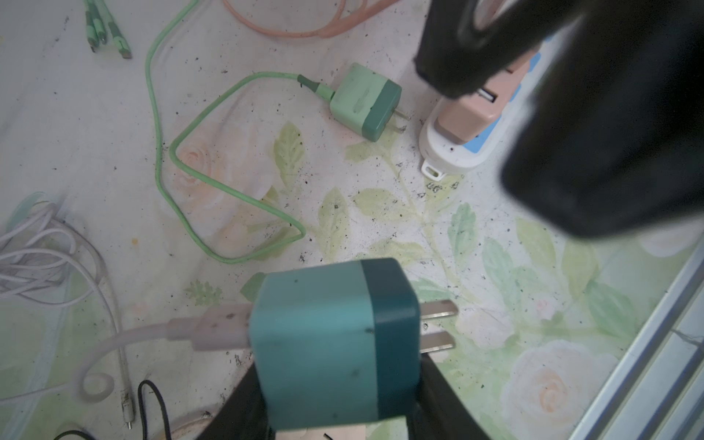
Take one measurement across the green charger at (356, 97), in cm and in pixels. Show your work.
Physical size ≈ 4.7 cm
Edges: (338, 87), (391, 116)
Size in the image = √((391 - 338)² + (116 - 87)²) = 60 px
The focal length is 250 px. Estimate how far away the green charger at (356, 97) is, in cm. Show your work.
Depth = focal length × physical size / size in the image = 250 × 4.7 / 60 = 19.6 cm
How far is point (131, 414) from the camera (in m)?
0.226
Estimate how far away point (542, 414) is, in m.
0.196
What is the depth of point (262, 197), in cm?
22.4
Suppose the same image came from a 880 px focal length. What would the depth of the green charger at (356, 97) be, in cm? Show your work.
Depth = focal length × physical size / size in the image = 880 × 4.7 / 60 = 68.9 cm
